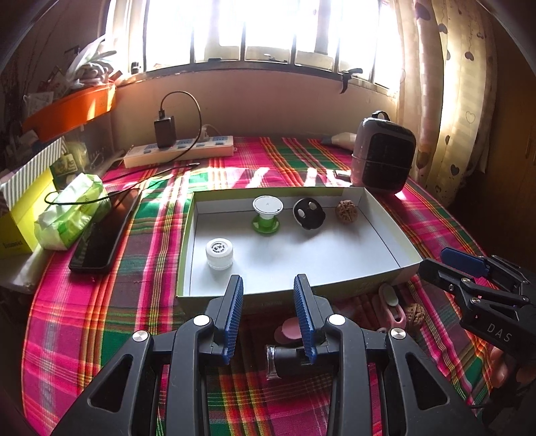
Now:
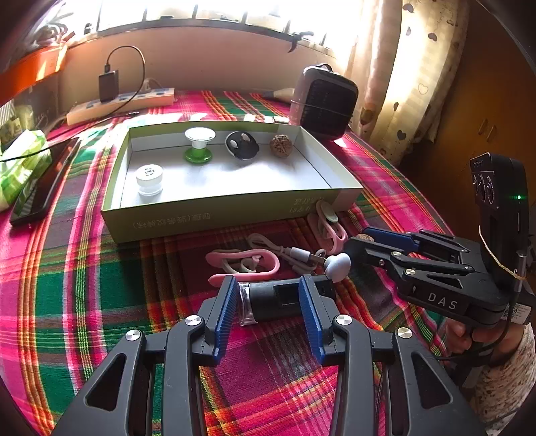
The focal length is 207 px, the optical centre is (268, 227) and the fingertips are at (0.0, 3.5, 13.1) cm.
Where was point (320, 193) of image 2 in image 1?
[383, 276]
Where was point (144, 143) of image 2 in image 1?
[210, 206]
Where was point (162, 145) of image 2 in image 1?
[229, 209]
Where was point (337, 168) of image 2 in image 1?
[399, 237]
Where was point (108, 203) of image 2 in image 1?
[181, 282]
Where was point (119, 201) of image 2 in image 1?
[189, 273]
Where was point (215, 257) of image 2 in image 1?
[283, 335]
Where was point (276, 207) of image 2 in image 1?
[344, 292]
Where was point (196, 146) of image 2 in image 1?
[264, 217]
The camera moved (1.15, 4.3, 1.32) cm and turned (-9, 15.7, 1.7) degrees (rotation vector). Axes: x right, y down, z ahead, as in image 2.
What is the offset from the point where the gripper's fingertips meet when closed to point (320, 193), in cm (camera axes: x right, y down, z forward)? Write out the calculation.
Match in image 1: (383, 276)
Lens distortion: too large to triangulate
Depth ~ 18.0 cm
Right of the camera ~ 4.7 cm
Down from the camera ~ -3.1 cm
From the fingertips = (right, down, depth) - fingertips = (4.7, -3.1, 18.0) - (0.0, 3.5, 13.1) = (4.7, -6.6, 4.9) cm
Between the fingers? no
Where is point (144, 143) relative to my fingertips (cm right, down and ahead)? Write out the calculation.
Match in image 1: (210, 206)
Lens distortion: too large to triangulate
Depth ~ 20.5 cm
Right of the camera ~ -15.1 cm
Down from the camera ~ -10.4 cm
From the fingertips = (right, down, depth) - fingertips = (-15.1, -10.4, 20.5) - (0.0, 3.5, 13.1) = (-15.1, -13.9, 7.4) cm
Between the fingers? no
